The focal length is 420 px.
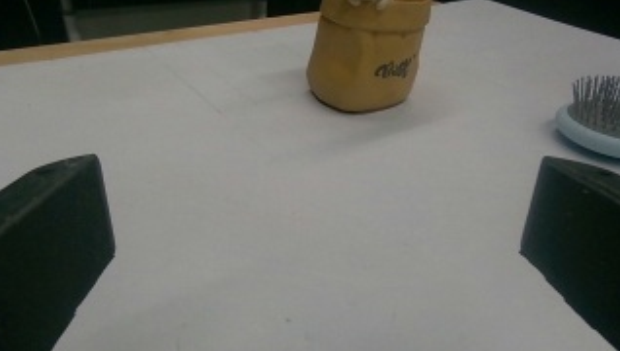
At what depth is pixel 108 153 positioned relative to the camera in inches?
9.75

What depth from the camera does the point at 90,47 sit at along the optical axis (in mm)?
388

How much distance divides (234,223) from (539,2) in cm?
134.2

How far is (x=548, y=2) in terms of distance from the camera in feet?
3.996

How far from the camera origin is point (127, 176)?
0.756 ft

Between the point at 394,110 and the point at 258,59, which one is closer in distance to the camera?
the point at 394,110

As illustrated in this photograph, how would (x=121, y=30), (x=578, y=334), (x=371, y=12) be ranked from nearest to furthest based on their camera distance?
(x=578, y=334) < (x=371, y=12) < (x=121, y=30)

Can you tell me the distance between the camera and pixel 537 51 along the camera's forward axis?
1.588 feet

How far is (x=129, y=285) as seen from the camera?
0.170 meters

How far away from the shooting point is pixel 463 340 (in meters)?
0.164

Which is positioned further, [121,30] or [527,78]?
[121,30]

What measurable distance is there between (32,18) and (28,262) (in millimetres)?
1685

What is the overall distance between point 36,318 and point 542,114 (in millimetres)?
371

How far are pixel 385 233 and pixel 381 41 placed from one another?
142 mm

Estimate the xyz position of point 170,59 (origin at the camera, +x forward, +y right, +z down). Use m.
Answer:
(0.378, -0.124, -0.103)

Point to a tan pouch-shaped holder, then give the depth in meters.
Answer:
(365, 45), 0.290 meters

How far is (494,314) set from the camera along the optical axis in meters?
0.176

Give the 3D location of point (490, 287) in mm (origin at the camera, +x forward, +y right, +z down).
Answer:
(188, 80, 50)
